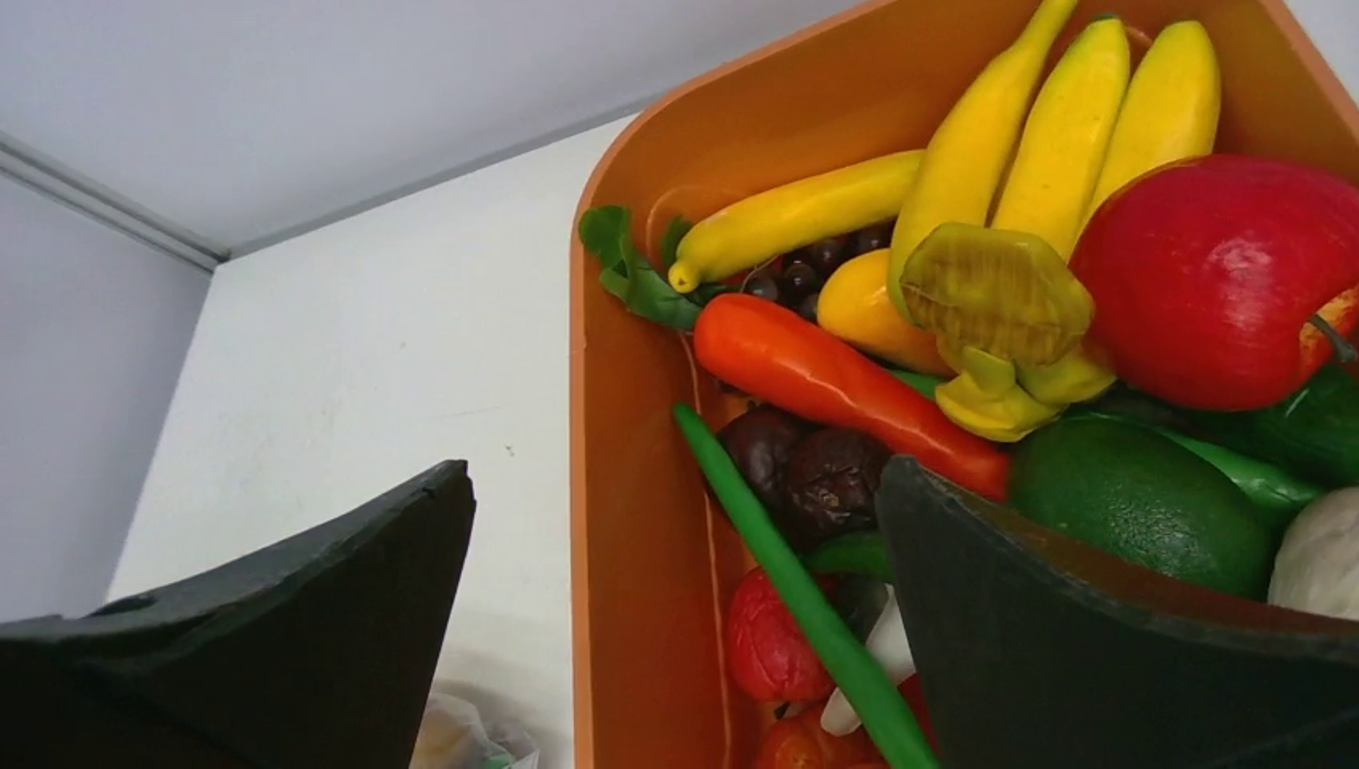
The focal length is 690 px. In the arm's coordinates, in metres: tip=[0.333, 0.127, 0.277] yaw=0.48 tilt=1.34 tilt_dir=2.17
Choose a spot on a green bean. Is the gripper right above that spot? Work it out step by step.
Green bean: at (786, 559)
Where the gripper would land: (851, 579)
Error right in the image: about -0.025 m
Error up in the image: about 0.008 m
Image right, in the arm's axes = (cos(yaw), sin(yaw)) = (cos(0.48), sin(0.48)) = (0.887, 0.462)
Image up, in the arm's axes = (-sin(yaw), cos(yaw)) = (-0.462, 0.887)
Move = error right * image right + error up * image up = -0.025 * (0.887, 0.462) + 0.008 * (-0.462, 0.887) = (-0.026, -0.004) m
Goal = tip + move = (0.333, 0.127) + (-0.026, -0.004) = (0.307, 0.123) m
Distance to move = sqrt((-0.026)^2 + (-0.004)^2) = 0.026 m
Lined up (within 0.02 m)? 0.026 >= 0.02, so no
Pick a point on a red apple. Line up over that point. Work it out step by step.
Red apple: at (1218, 274)
Where the gripper would land: (851, 579)
Error right in the image: about 0.128 m
Error up in the image: about 0.063 m
Image right, in the arm's axes = (cos(yaw), sin(yaw)) = (cos(0.48), sin(0.48)) = (0.887, 0.462)
Image up, in the arm's axes = (-sin(yaw), cos(yaw)) = (-0.462, 0.887)
Move = error right * image right + error up * image up = 0.128 * (0.887, 0.462) + 0.063 * (-0.462, 0.887) = (0.084, 0.115) m
Goal = tip + move = (0.333, 0.127) + (0.084, 0.115) = (0.417, 0.242) m
Distance to move = sqrt(0.084^2 + 0.115^2) = 0.142 m
Lined up before the move (within 0.02 m)? 0.142 >= 0.02, so no
